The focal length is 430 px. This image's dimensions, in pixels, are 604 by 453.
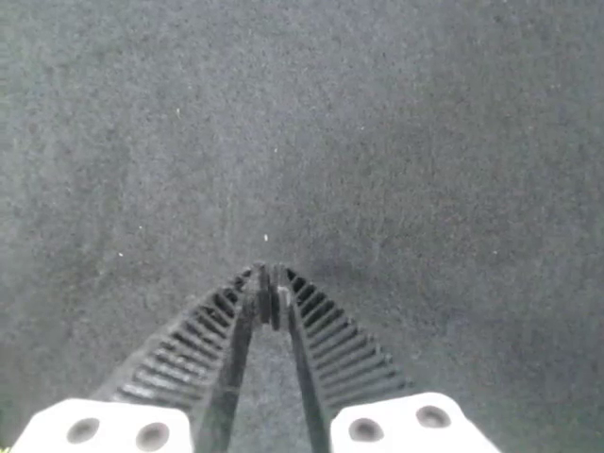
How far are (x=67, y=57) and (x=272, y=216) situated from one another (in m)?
0.082

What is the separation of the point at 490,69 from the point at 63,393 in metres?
0.169

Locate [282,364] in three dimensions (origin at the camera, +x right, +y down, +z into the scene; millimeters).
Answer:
(-4, 46, 135)

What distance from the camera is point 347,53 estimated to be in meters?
0.128

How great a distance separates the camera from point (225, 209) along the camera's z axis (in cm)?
13.4

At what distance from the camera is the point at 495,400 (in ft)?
0.431

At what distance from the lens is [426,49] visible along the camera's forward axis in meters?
0.125

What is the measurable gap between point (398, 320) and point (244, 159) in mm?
68

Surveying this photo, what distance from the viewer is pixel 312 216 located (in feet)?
0.432

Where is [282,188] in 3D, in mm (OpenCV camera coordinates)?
(-4, -10, 132)

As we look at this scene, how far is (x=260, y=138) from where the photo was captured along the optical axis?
132mm

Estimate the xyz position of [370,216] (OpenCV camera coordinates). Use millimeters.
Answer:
(22, -1, 130)

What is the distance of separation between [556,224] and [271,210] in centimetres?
8.4

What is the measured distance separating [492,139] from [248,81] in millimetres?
74

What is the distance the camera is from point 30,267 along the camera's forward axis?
0.142 meters

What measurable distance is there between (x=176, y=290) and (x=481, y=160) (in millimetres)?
102

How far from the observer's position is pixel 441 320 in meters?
0.131

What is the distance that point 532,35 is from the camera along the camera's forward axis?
0.122 m
